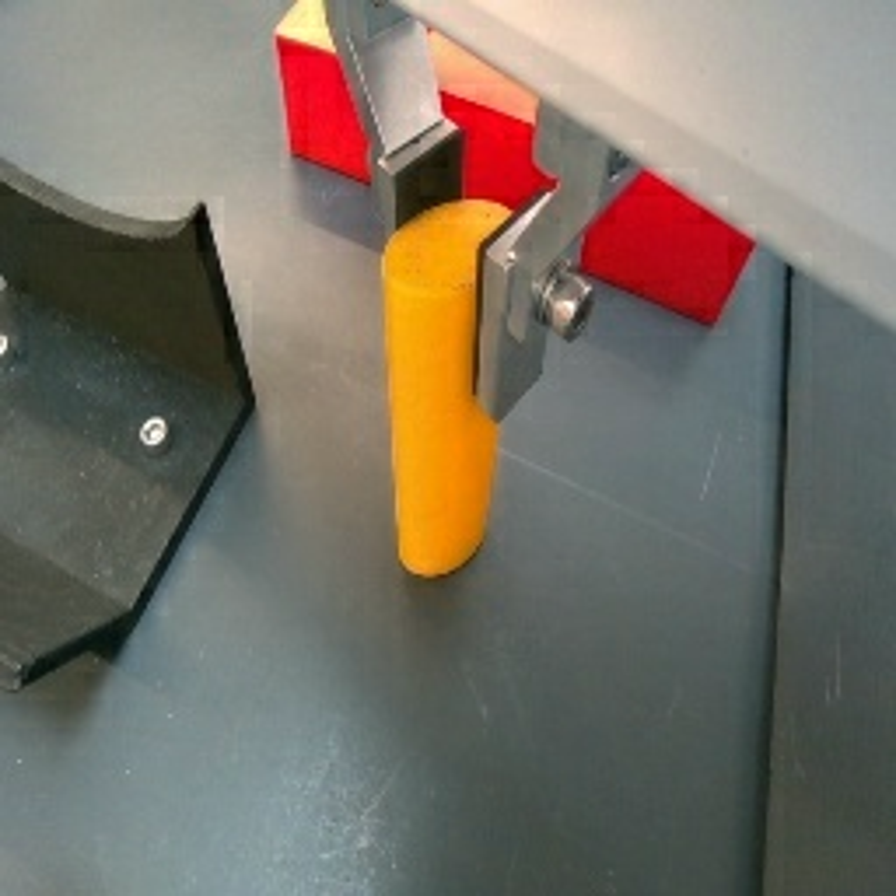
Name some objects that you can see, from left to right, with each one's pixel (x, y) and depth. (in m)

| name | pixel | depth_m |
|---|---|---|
| black plastic bracket | [127, 386] | 0.216 |
| red block | [656, 243] | 0.245 |

